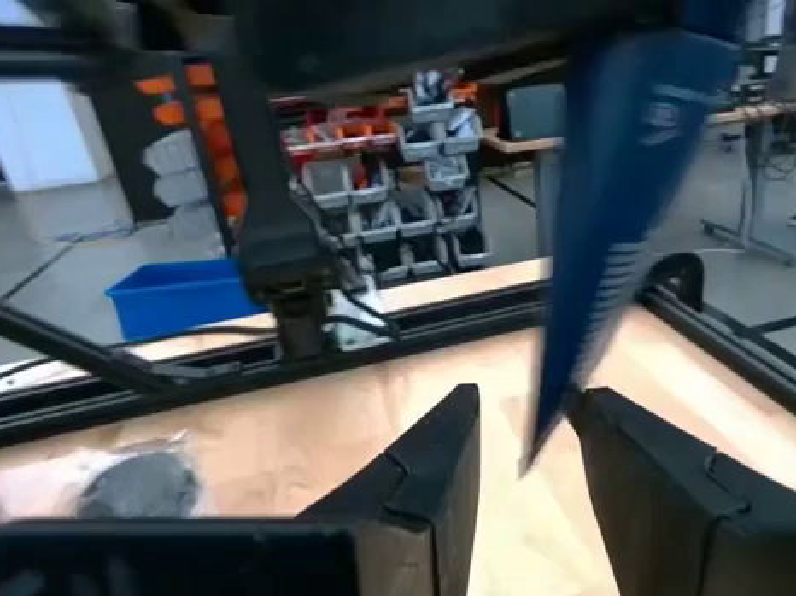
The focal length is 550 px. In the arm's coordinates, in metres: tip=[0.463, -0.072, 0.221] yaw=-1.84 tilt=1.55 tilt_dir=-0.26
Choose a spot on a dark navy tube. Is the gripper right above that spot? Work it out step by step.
Dark navy tube: pixel (619, 222)
Going straight down, the gripper lands at: (528, 403)
Error right in the image: about 0.018 m
Error up in the image: about -0.003 m
Image right, in the arm's axes = (cos(yaw), sin(yaw)) = (cos(-1.84), sin(-1.84)) = (-0.266, -0.964)
Image up, in the arm's axes = (-sin(yaw), cos(yaw)) = (0.964, -0.266)
Move = error right * image right + error up * image up = 0.018 * (-0.266, -0.964) + (-0.003) * (0.964, -0.266) = (-0.008, -0.017) m
New position = tip + move = (0.463, -0.072) + (-0.008, -0.017) = (0.455, -0.089) m
Length of the move = sqrt((-0.008)^2 + (-0.017)^2) = 0.019 m
Lined up (within 0.02 m)? 0.019 < 0.02, so yes
